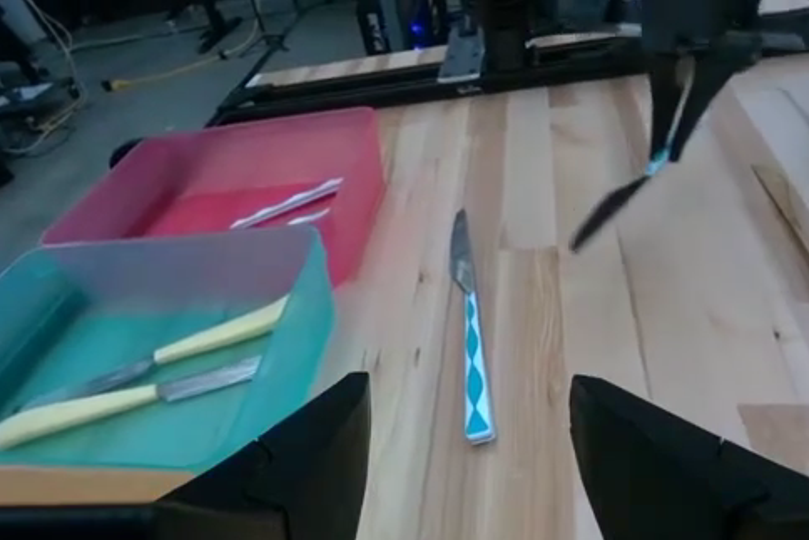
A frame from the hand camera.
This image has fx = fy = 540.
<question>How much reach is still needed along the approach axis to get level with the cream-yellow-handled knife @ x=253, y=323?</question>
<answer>25.6 centimeters</answer>
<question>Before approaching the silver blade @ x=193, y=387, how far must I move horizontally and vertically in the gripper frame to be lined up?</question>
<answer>16.4 centimeters to the left and 12.2 centimeters down</answer>
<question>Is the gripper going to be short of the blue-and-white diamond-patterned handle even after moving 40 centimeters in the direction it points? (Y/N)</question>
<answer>N</answer>
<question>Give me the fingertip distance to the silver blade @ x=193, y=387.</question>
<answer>30.4 centimeters</answer>
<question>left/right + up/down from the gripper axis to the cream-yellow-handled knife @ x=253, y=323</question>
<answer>12.9 centimeters to the left and 8.8 centimeters down</answer>
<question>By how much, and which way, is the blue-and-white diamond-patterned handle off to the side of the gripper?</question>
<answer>2.2 centimeters to the right</answer>
